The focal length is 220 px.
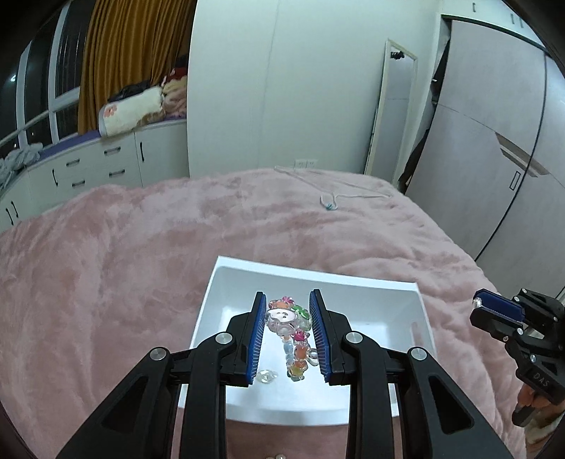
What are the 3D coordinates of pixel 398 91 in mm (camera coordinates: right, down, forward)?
(846, -1133, 1152)

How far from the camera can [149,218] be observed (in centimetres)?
42.0

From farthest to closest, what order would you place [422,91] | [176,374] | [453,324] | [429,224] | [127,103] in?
1. [422,91]
2. [127,103]
3. [429,224]
4. [453,324]
5. [176,374]

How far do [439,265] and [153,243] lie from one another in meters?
0.64

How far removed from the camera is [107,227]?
36.5cm

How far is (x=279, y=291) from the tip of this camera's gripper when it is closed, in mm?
153

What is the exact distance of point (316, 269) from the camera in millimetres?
400

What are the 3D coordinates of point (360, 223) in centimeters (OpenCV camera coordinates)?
(18.6, -4.9, 50.9)

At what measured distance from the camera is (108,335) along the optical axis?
0.714 ft

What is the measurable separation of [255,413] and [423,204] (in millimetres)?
1973

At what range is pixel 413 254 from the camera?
1.505ft

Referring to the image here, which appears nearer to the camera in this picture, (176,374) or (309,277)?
(176,374)

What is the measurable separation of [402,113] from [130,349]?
6.386 ft

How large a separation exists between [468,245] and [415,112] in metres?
1.16

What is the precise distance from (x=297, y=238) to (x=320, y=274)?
0.18m

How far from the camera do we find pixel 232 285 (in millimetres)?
279

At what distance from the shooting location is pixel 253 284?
274 mm

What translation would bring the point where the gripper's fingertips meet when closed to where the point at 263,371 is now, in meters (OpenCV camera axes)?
(-0.028, 0.138, 0.125)

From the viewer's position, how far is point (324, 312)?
0.322 ft

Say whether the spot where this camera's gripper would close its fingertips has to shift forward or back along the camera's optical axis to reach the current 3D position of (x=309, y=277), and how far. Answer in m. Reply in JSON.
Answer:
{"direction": "forward", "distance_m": 0.134}

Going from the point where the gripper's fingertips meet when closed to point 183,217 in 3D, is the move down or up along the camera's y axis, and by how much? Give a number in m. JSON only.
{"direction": "up", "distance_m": 0.093}

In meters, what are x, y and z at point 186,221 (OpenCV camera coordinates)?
(-0.211, -0.047, 0.435)

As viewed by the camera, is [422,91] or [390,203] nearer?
[390,203]

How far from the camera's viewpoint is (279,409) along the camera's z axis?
221mm

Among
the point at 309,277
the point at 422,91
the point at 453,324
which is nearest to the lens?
the point at 309,277

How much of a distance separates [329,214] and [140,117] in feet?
4.11

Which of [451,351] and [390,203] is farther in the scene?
[390,203]
